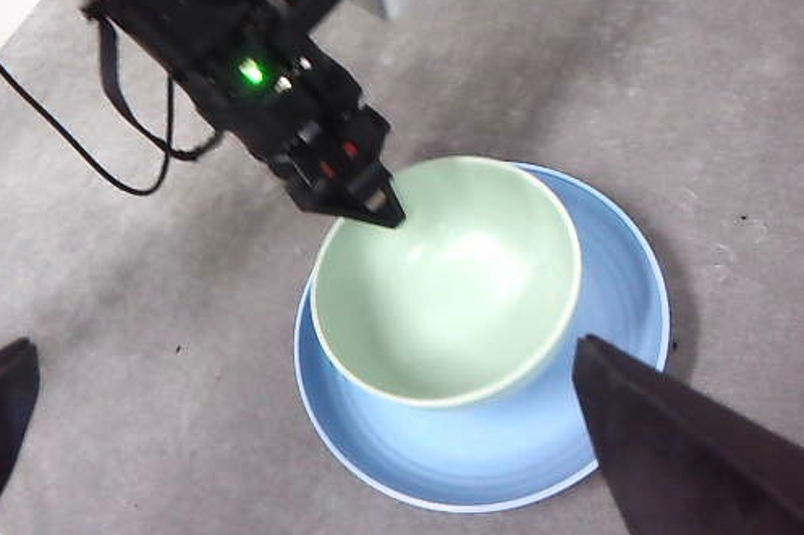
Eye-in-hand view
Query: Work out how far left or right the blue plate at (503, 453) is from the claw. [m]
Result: Estimate: 0.097 metres to the right.
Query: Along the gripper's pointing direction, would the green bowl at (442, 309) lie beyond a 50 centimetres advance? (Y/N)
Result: N.
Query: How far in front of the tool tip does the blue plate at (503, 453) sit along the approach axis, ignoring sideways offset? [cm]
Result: Looks like 18.4 centimetres.
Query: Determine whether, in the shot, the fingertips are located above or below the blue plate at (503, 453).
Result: The fingertips appear above the blue plate at (503, 453) in the shot.
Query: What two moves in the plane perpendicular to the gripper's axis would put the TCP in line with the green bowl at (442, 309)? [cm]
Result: Shift 7.4 centimetres to the right and 13.3 centimetres down.
